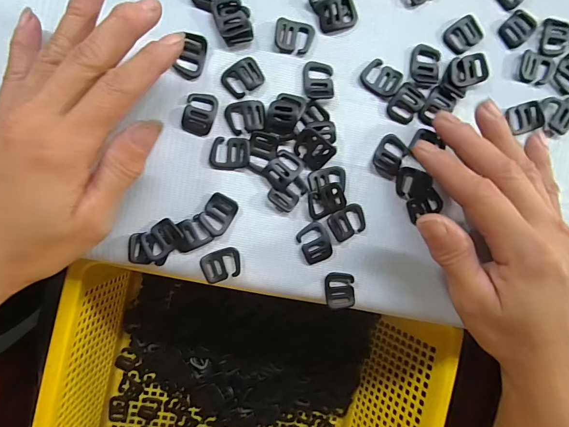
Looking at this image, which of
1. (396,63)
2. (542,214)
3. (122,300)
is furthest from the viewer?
(122,300)

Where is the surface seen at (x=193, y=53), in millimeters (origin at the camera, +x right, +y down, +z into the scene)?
(-54, -92, 204)

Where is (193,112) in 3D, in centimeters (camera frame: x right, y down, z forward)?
(-5.3, -5.8, 20.2)

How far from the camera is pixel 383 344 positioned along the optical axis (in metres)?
0.357

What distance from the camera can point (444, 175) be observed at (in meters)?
0.201

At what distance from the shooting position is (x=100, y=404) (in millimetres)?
309

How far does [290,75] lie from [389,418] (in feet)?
1.010

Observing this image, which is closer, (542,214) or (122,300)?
(542,214)

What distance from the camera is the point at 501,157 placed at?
20.0 cm

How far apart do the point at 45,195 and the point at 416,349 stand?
1.020 ft

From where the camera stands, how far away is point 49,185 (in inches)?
5.67

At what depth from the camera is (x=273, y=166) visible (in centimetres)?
20.9

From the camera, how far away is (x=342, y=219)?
0.220m

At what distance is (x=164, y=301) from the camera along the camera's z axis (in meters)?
0.329

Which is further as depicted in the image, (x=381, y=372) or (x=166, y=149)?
(x=381, y=372)

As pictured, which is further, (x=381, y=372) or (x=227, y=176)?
(x=381, y=372)

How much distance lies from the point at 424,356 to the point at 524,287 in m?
0.157

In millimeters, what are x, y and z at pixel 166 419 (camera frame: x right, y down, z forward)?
(-118, 205, 336)

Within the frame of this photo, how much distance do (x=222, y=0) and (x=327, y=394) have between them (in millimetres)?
359

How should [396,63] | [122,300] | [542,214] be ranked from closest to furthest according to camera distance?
1. [542,214]
2. [396,63]
3. [122,300]

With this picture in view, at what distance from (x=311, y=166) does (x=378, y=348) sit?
0.761 ft

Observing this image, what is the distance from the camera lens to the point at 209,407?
34.7cm

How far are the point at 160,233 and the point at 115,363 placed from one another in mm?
200
